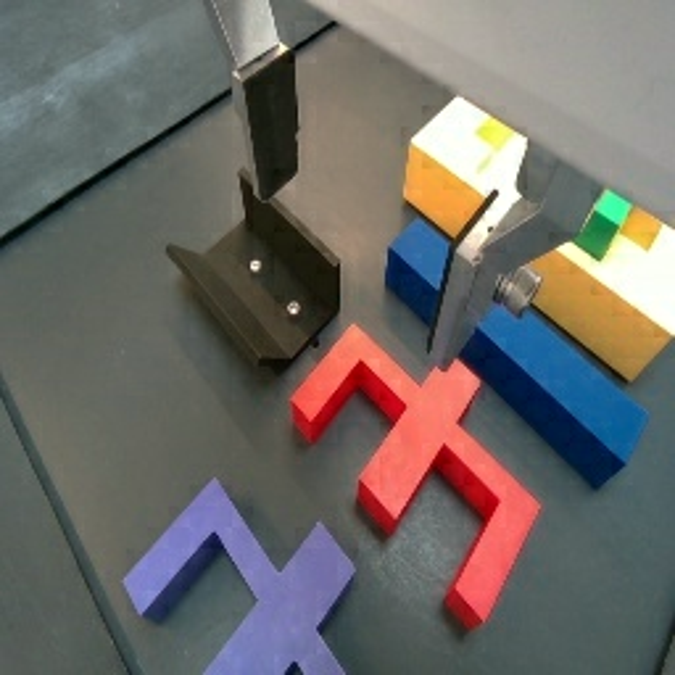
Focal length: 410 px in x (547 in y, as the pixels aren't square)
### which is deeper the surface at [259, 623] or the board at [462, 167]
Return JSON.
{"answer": "board at [462, 167]"}

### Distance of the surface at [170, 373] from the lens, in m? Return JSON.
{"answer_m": 0.336}

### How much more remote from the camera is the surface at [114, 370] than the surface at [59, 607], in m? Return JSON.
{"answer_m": 0.087}

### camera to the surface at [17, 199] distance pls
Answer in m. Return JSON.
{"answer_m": 0.392}

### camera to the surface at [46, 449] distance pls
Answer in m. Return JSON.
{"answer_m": 0.308}

